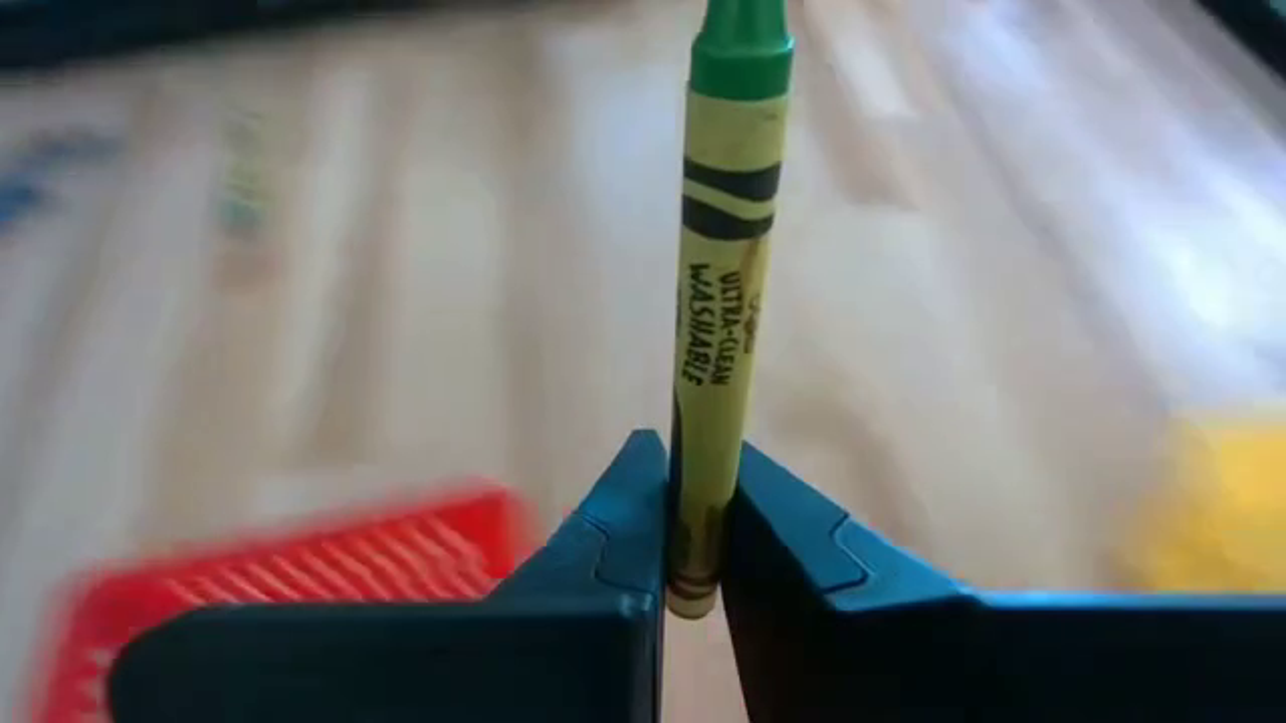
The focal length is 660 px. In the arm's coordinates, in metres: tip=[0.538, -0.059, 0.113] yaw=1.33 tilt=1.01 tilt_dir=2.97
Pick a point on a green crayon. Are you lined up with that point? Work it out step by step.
Green crayon: at (718, 302)
Spot straight below the gripper: (702, 472)
Gap right in the image ~ 0.003 m
Gap up in the image ~ -0.007 m, after correcting for the viewing angle (in raw pixels, the point is above the landing spot)
Image right, in the arm's axes = (cos(yaw), sin(yaw)) = (cos(1.33), sin(1.33)) = (0.238, 0.971)
Image up, in the arm's axes = (-sin(yaw), cos(yaw)) = (-0.971, 0.238)
Move = gap right * image right + gap up * image up = 0.003 * (0.238, 0.971) + (-0.007) * (-0.971, 0.238) = (0.008, 0.001) m
Target = tip + move = (0.538, -0.059) + (0.008, 0.001) = (0.546, -0.058) m
Distance to move = sqrt(0.008**2 + 0.001**2) = 0.008 m
Lined up (within 0.02 m)? 0.008 < 0.02, so yes
